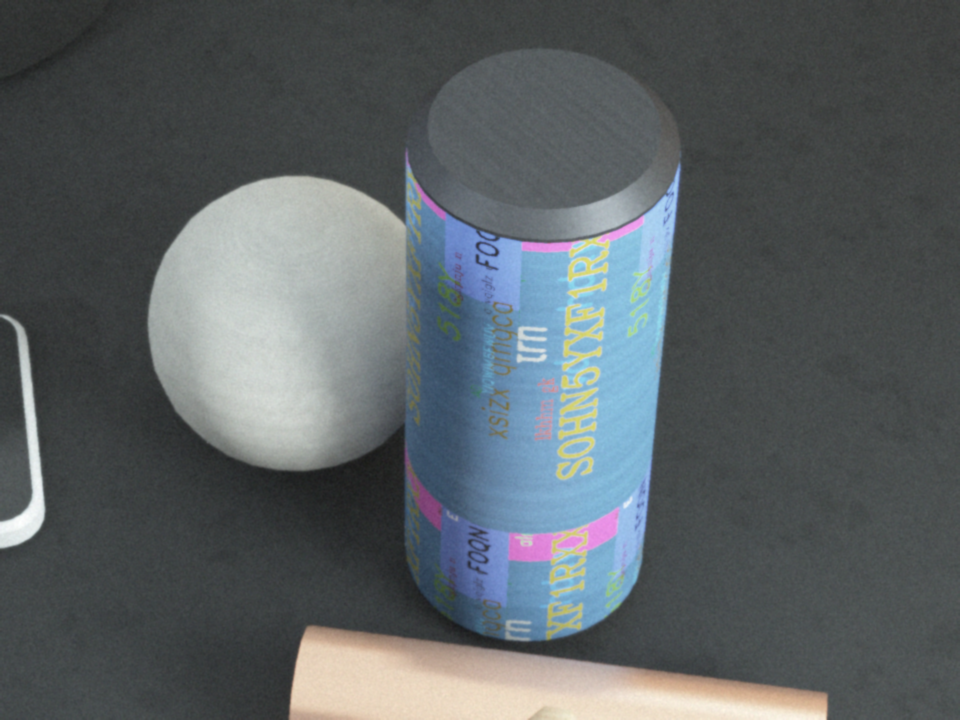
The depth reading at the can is 565 millimeters.
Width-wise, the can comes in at 52 millimeters.
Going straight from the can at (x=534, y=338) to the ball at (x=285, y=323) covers 82 millimeters.
